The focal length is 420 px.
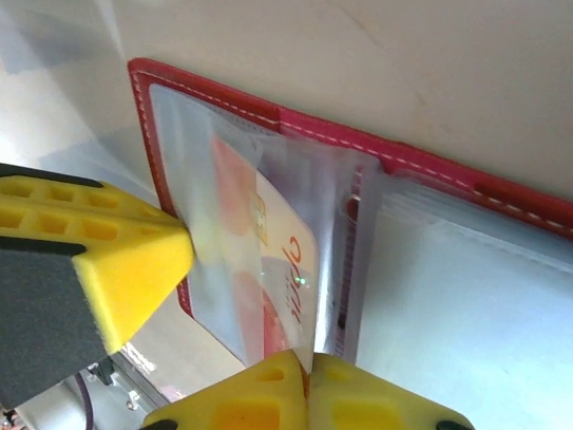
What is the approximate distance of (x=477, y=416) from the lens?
90 mm

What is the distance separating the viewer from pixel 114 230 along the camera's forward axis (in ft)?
0.41

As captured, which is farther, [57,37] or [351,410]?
[57,37]

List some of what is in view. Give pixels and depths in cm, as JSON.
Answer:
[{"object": "credit card", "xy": [282, 259], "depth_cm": 9.5}]

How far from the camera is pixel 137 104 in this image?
130 mm

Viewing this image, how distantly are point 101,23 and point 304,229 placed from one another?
0.09m

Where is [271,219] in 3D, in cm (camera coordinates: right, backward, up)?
(-0.3, -9.4, -0.1)

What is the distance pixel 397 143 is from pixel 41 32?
5.75 inches

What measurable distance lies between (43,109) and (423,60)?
180mm

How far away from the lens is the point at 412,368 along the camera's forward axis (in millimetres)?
95

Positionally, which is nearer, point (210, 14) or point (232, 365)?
point (210, 14)

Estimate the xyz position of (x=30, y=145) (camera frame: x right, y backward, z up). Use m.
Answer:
(-0.137, -0.227, 0.037)

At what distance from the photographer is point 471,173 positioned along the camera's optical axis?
0.222 ft

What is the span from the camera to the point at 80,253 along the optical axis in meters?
0.11

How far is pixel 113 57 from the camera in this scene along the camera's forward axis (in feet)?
0.43

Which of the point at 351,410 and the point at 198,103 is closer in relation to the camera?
the point at 351,410

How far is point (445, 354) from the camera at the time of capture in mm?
87

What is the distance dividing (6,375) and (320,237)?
0.317ft
